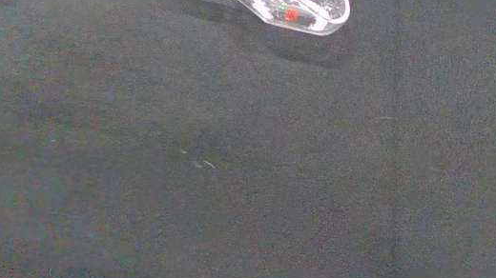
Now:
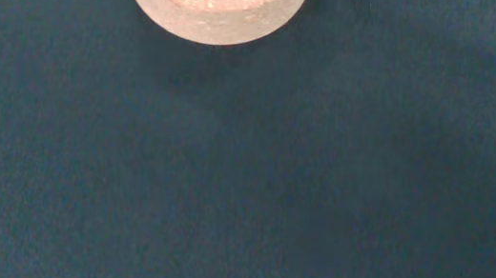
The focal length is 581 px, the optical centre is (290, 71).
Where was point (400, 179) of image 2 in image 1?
out of view
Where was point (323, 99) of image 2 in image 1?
out of view
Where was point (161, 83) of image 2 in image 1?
out of view
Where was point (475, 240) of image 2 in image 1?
out of view
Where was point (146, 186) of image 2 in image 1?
out of view
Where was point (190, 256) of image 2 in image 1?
out of view
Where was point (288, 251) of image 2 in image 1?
out of view
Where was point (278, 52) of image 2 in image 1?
out of view
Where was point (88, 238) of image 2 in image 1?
out of view
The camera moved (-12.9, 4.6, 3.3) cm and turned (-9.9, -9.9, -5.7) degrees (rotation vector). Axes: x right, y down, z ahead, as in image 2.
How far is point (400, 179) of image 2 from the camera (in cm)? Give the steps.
Match in image 1: out of view, so can't triangulate
Estimated depth ≈ 22.2 cm
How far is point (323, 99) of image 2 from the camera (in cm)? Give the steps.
Match in image 1: out of view, so can't triangulate
Estimated depth ≈ 23.1 cm
